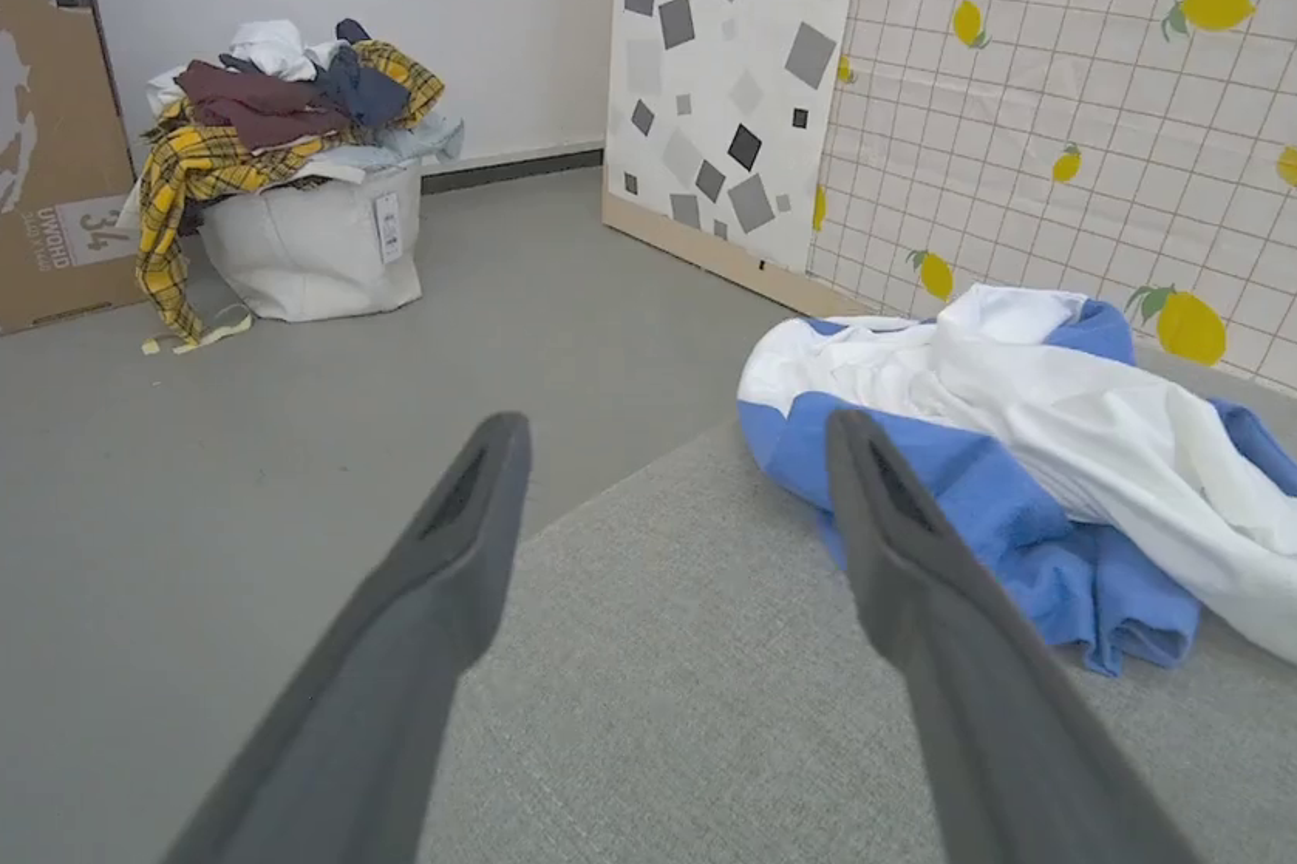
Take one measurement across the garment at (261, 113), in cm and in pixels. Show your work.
True size ≈ 22.1 cm
Opposite edges: (188, 97), (343, 131)
Size in the image = √((343 − 188)² + (131 − 97)²) = 159 px
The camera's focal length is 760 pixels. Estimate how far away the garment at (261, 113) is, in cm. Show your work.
Depth = focal length × true size ÷ size in the image = 760 × 22.1 ÷ 159 = 105.6 cm
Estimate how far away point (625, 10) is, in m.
1.438
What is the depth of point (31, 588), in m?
0.783
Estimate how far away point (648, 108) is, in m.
1.484
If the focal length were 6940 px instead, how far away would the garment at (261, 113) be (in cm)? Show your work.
Depth = focal length × true size ÷ size in the image = 6940 × 22.1 ÷ 159 = 964.6 cm
